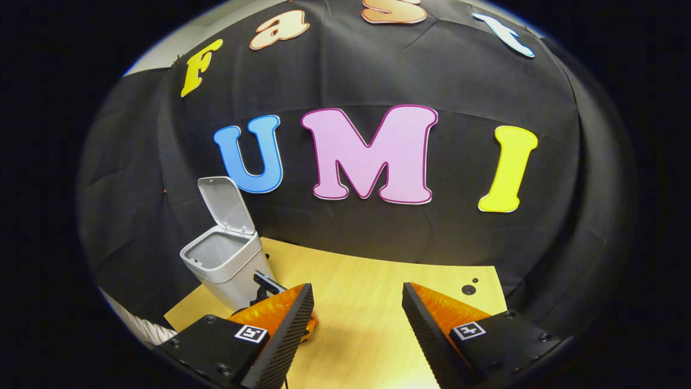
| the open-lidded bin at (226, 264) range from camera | 0.359 metres |
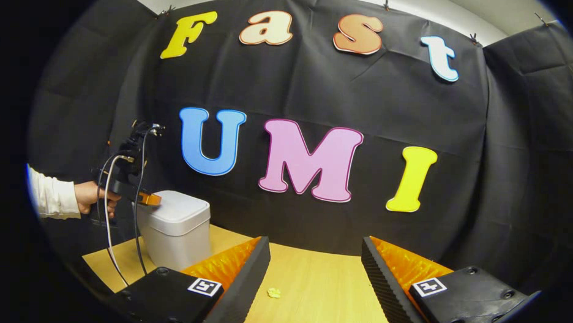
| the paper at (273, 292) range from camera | 0.510 metres |
